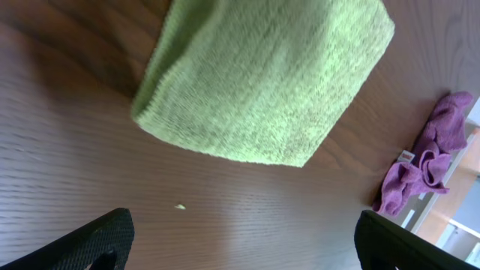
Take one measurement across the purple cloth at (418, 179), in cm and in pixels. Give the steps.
True span ≈ 23.6 cm
Edges: (393, 215), (464, 118)
Apparent span = √((464 − 393)² + (215 − 118)²) = 120 px
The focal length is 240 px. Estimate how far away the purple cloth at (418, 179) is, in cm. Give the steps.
Depth = focal length × true span / apparent span = 240 × 23.6 / 120 = 47.2 cm
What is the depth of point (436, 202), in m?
1.038
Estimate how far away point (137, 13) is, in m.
0.118
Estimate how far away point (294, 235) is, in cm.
32.4
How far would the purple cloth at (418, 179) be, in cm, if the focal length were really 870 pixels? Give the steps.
Depth = focal length × true span / apparent span = 870 × 23.6 / 120 = 171.1 cm
